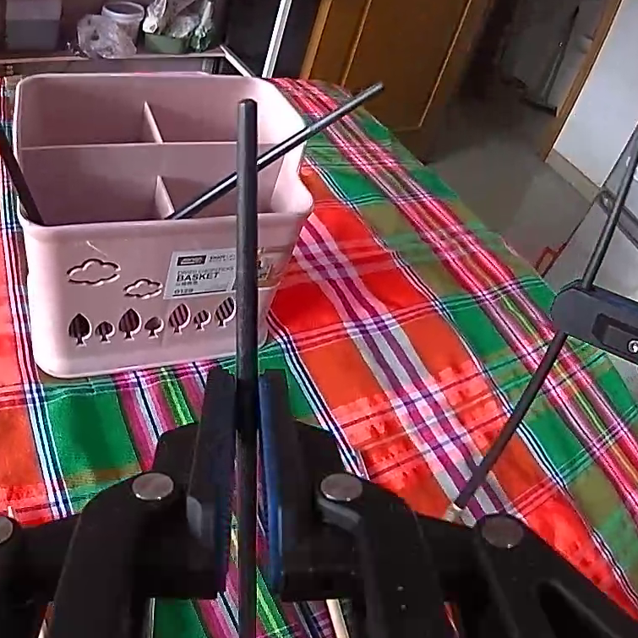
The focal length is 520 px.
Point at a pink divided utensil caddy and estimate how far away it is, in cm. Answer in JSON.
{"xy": [127, 286], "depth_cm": 25.6}
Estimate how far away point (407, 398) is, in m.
0.321
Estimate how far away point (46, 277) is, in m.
0.234
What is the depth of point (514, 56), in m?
3.172
